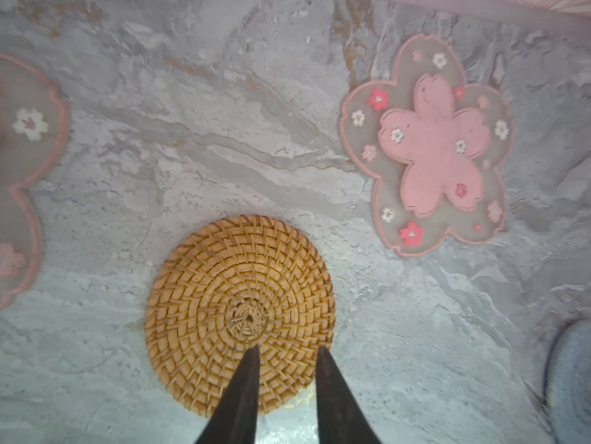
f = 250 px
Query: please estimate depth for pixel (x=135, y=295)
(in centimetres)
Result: It's 13.2 centimetres away.
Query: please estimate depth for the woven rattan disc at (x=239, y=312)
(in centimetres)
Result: It's 14.2 centimetres away.
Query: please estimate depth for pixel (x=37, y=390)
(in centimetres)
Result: It's 11.9 centimetres away.
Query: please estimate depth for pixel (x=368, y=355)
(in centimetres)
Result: It's 17.0 centimetres away.
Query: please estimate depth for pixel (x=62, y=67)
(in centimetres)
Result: It's 12.4 centimetres away.
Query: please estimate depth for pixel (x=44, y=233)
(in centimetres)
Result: It's 12.1 centimetres away.
